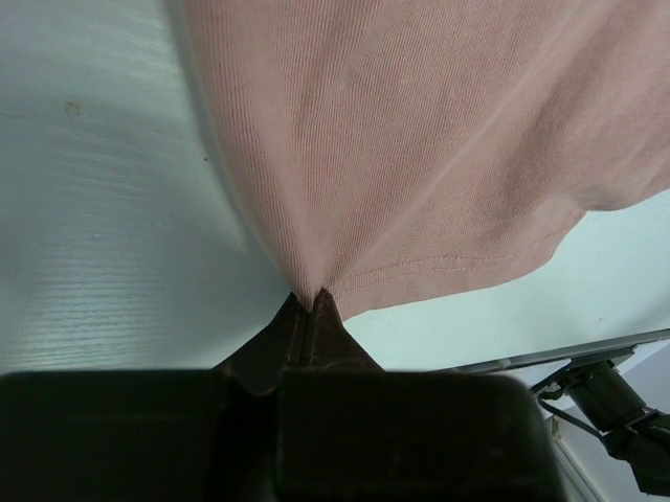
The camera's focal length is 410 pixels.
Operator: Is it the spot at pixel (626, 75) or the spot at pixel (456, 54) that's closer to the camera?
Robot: The spot at pixel (456, 54)
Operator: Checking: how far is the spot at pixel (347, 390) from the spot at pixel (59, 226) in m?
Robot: 0.089 m
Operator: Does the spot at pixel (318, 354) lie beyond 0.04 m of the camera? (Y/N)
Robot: Y
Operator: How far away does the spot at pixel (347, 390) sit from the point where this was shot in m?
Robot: 0.034 m
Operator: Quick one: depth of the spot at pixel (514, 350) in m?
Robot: 0.334 m
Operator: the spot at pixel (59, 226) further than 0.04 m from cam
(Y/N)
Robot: Y
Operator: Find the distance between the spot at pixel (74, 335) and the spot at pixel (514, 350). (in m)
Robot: 0.317 m
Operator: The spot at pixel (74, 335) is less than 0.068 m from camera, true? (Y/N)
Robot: N
